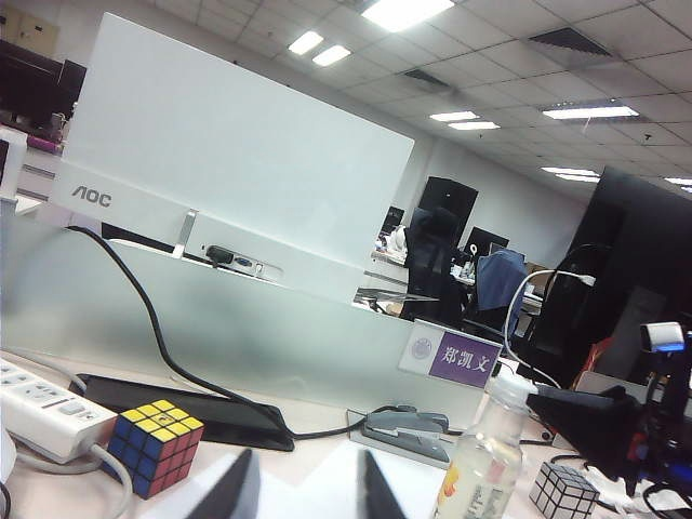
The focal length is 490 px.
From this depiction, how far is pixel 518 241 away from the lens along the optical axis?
631.6 centimetres

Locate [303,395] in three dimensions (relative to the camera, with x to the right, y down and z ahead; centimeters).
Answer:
(-8.1, 20.9, 76.3)

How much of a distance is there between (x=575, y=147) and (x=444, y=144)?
154.1 centimetres

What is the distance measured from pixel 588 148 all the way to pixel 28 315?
588.6cm

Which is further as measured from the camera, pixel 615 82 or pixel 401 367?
pixel 615 82

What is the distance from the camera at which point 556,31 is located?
10.961ft

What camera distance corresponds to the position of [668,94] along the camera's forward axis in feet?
11.898

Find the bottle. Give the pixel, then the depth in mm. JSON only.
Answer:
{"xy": [483, 460], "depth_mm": 474}

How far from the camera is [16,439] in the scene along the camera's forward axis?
17.44 inches

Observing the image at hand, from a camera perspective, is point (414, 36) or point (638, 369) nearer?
point (638, 369)

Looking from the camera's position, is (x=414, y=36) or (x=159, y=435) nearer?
(x=159, y=435)

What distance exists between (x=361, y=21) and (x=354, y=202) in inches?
155.18

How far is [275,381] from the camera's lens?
2.437 ft

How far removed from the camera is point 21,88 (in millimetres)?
3468

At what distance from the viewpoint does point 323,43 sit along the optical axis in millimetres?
5156

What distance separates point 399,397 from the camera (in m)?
0.817

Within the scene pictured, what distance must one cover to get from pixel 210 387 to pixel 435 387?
401 mm

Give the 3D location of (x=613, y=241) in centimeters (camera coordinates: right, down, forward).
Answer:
(56.4, -4.2, 107.8)
